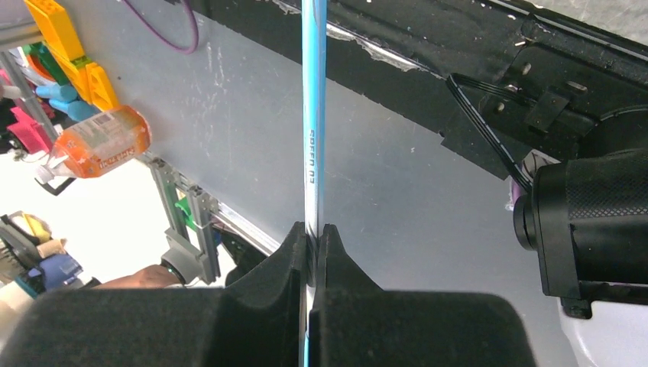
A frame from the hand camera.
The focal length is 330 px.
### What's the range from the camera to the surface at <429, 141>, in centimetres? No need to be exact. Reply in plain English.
Relative to the camera, the surface at <429, 141> sits at a depth of 33 centimetres.

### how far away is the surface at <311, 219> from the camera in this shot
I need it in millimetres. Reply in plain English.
The surface at <311, 219> is at a depth of 122 millimetres.

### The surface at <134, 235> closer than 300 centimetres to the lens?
yes

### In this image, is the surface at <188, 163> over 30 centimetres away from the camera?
yes

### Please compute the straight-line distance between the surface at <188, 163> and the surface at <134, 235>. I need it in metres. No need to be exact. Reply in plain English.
The Euclidean distance from the surface at <188, 163> to the surface at <134, 235> measures 0.86 metres.

